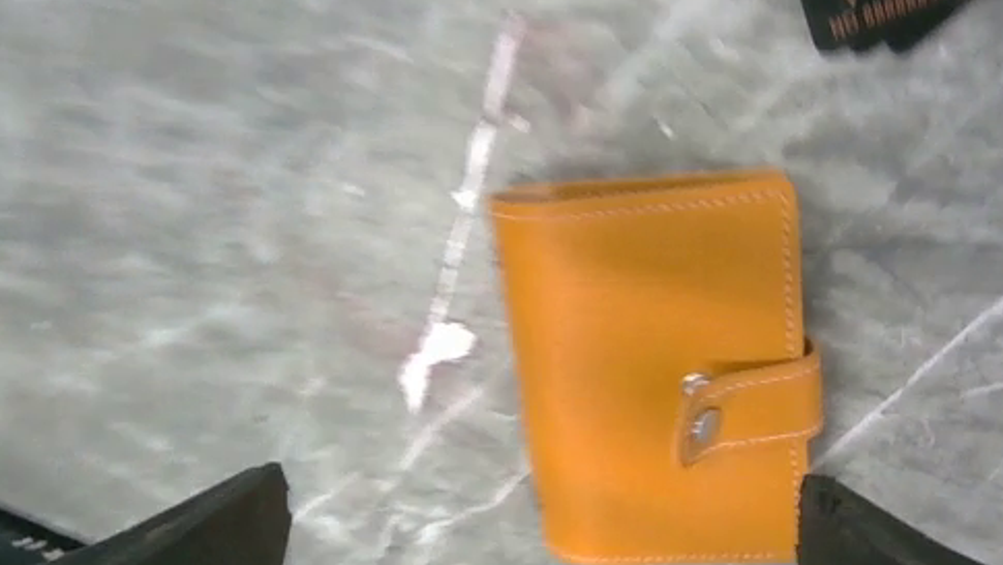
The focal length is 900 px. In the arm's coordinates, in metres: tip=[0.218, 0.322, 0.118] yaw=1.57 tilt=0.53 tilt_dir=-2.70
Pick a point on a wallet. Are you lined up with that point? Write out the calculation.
Wallet: pixel (648, 265)
Where the gripper would land: (628, 331)
Offset right in the image ~ 0.004 m
Offset up in the image ~ 0.017 m
Image right, in the arm's axes = (cos(yaw), sin(yaw)) = (cos(1.57), sin(1.57)) = (0.001, 1.000)
Image up, in the arm's axes = (-sin(yaw), cos(yaw)) = (-1.000, 0.001)
Move = offset right * image right + offset up * image up = 0.004 * (0.001, 1.000) + 0.017 * (-1.000, 0.001) = (-0.017, 0.004) m
New position = tip + move = (0.218, 0.322) + (-0.017, 0.004) = (0.201, 0.326) m
Distance to move = sqrt((-0.017)**2 + 0.004**2) = 0.017 m
Lined up (within 0.02 m)? 0.017 < 0.02, so yes
